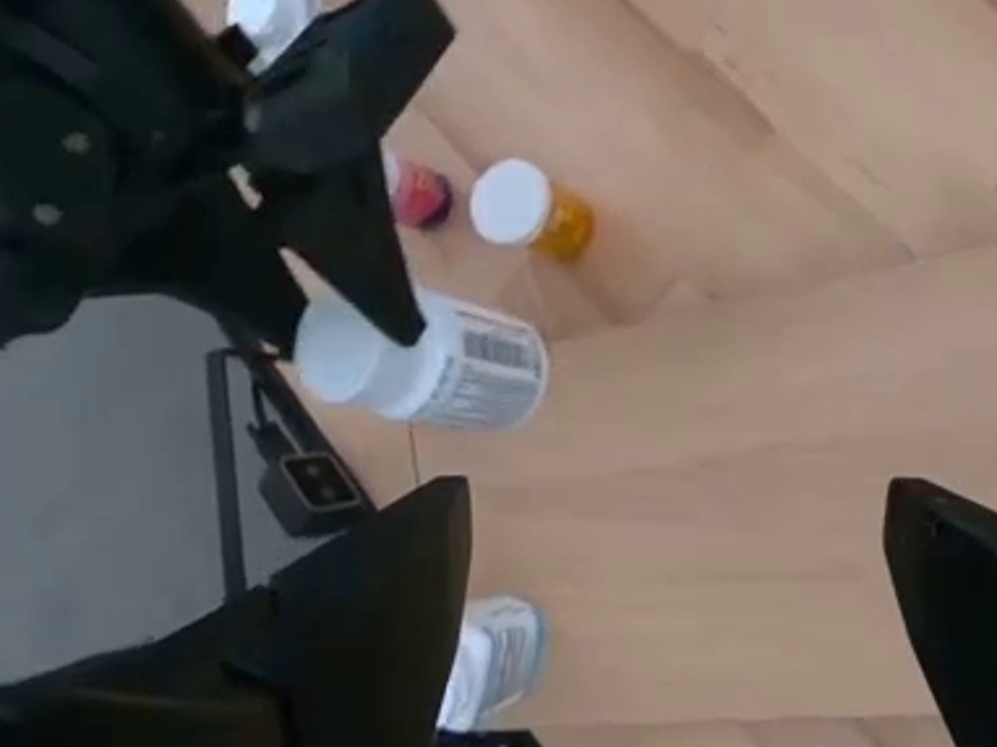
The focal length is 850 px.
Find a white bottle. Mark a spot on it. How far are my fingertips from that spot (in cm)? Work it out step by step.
Where the fingertips would meet: pixel (689, 509), depth ≈ 10.9 cm
White bottle: pixel (465, 382), depth ≈ 31.1 cm
Ahead = object depth − fingertip depth = 31.1 − 10.9 = 20.2 cm
Right of the fingertips ≈ -6.2 cm
Down from the fingertips ≈ -1.2 cm
Straight-line distance = √(ahead² + right² + down²) = √(20.2² + (-6.2)² + (-1.2)²) = 21.2 cm
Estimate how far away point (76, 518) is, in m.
1.91
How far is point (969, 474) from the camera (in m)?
0.36
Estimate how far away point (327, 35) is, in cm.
19.6
